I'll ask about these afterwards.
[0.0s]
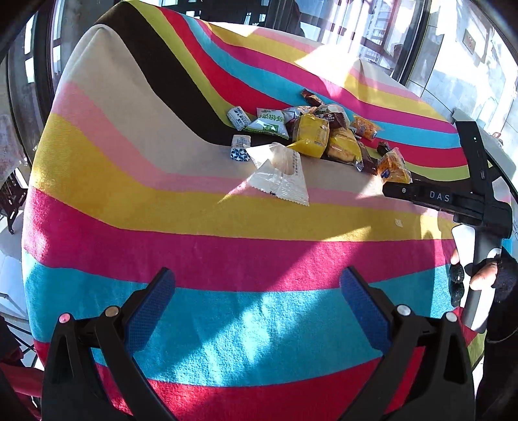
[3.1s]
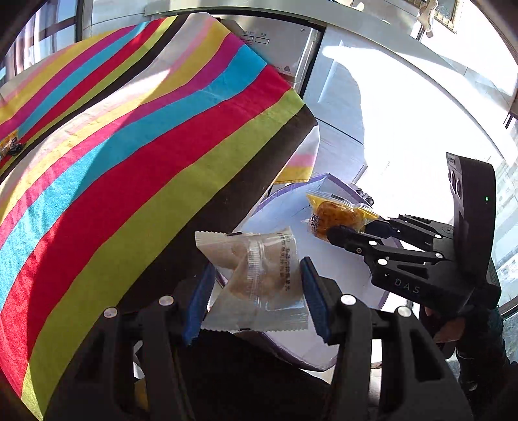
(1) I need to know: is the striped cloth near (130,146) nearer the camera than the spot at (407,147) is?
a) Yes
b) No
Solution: a
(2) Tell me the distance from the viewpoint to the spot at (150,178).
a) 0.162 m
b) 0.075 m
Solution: a
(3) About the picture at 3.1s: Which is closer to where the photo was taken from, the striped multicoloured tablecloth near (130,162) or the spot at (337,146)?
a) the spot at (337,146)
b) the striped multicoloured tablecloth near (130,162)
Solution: b
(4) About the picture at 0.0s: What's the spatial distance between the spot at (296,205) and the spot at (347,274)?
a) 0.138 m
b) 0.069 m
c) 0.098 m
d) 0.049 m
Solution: c
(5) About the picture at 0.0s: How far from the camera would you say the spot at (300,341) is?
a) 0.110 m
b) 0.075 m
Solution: a
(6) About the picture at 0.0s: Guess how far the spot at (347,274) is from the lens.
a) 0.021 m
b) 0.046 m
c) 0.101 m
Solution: c
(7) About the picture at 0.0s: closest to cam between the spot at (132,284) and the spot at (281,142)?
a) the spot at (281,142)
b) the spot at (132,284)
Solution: b
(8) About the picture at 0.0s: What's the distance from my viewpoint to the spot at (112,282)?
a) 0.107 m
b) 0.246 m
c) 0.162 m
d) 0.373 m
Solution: a
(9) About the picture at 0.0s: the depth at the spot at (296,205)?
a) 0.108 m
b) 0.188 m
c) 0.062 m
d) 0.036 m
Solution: b
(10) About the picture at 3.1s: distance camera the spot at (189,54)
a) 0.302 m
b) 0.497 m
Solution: a
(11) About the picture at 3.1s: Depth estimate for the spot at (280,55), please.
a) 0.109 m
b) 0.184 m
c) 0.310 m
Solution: c
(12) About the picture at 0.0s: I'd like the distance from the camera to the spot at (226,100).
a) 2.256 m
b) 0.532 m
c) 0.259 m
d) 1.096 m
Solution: c
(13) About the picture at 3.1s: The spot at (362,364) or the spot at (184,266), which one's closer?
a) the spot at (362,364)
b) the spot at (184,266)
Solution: a
